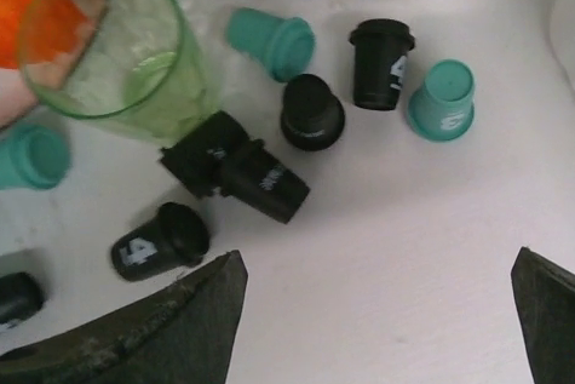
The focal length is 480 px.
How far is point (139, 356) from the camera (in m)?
0.076
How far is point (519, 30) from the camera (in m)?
0.270
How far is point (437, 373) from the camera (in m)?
0.246
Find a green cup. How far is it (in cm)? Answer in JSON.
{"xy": [32, 158], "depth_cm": 24.4}
